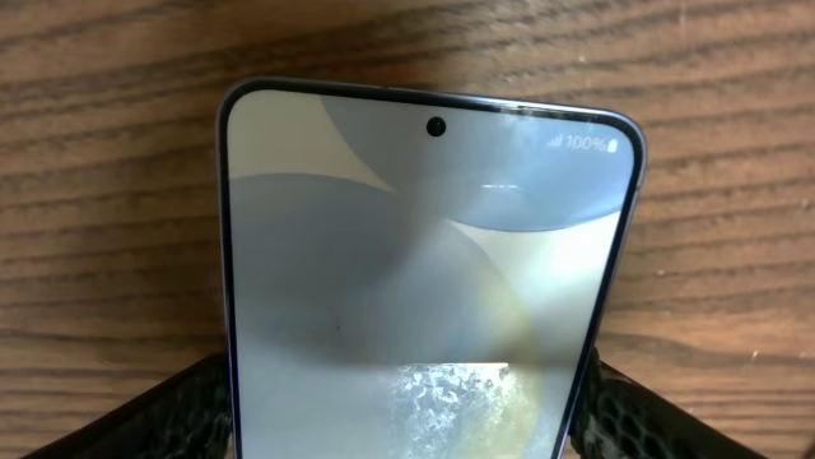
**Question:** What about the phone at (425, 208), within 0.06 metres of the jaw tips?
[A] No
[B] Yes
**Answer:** B

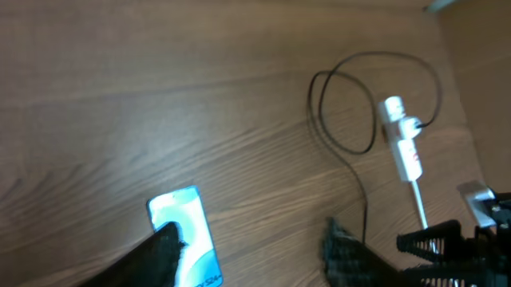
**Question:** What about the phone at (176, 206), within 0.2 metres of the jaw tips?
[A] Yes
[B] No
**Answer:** B

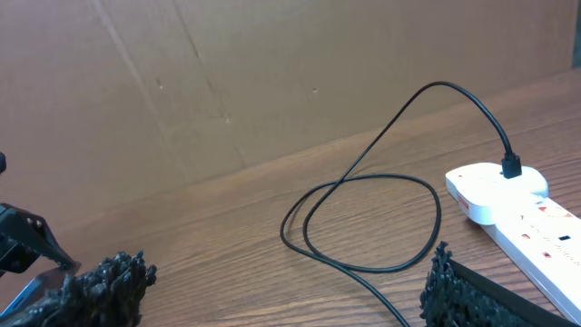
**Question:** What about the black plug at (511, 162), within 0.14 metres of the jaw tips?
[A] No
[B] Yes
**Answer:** A

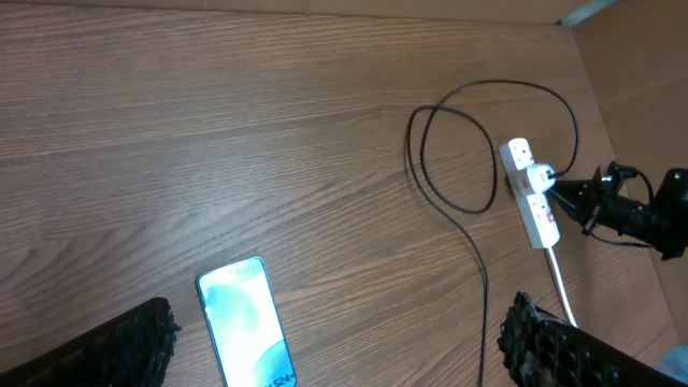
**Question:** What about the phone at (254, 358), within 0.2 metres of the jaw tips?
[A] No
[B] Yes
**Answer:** A

